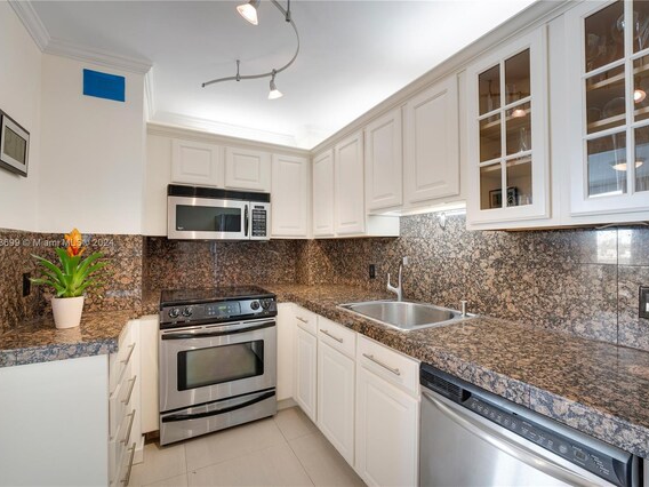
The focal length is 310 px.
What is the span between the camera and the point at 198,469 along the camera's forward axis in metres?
1.91

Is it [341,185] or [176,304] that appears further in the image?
[341,185]

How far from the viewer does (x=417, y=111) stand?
1.80 metres

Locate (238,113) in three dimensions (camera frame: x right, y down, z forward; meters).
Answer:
(-0.75, -1.13, 2.75)

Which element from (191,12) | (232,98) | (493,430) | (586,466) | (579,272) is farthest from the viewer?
(232,98)

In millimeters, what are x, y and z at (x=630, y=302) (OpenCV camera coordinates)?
(1179, 226, 1172)

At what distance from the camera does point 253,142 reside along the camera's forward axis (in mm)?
2776

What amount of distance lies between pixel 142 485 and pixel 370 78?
2.86 metres

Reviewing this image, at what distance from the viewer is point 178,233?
2.47 m

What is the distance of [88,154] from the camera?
1927 millimetres

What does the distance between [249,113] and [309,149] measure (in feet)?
2.15

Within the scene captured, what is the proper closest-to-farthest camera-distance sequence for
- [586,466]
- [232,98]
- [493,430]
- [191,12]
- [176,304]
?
[586,466], [493,430], [191,12], [176,304], [232,98]

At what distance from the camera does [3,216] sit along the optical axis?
1473mm

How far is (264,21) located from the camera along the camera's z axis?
5.30 feet

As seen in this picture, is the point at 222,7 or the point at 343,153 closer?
the point at 222,7

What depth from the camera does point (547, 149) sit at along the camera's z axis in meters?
1.18

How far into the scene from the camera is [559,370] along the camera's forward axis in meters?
0.97

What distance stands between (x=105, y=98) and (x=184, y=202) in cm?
82

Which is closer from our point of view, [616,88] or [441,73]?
[616,88]

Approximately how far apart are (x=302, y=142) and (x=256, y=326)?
190cm

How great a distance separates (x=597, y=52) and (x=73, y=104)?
101 inches

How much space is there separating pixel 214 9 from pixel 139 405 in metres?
2.34

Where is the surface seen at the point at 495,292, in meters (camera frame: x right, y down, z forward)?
(0.91, 0.26, 1.64)
